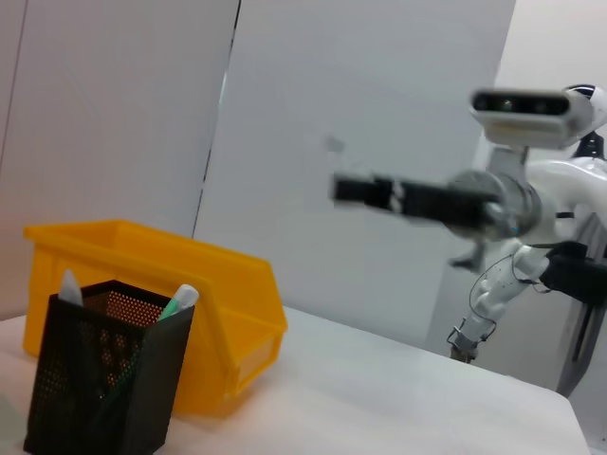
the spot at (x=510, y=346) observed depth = 236cm
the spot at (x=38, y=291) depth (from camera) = 52cm
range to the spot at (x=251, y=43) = 89cm
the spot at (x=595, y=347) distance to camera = 192cm
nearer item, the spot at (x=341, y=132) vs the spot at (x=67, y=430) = The spot at (x=67, y=430)
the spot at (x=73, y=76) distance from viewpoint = 61cm
